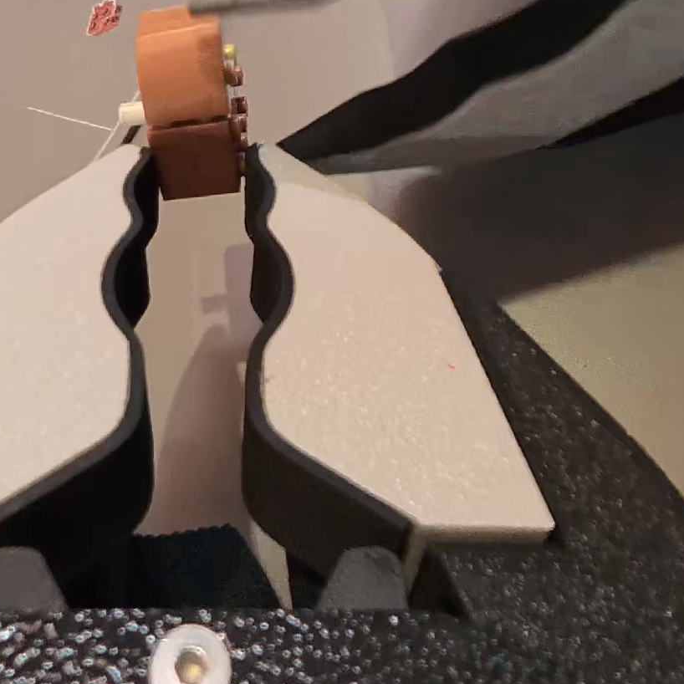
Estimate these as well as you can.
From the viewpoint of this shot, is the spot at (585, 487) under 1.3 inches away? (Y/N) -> N.
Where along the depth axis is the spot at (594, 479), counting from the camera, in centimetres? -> Roughly 7.7 centimetres.
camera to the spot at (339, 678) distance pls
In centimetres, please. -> Roughly 5.5 centimetres.
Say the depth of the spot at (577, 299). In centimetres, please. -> Roughly 17.7 centimetres.
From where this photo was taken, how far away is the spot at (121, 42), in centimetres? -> Roughly 22.6 centimetres.
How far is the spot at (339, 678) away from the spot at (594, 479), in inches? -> Roughly 1.4 inches.
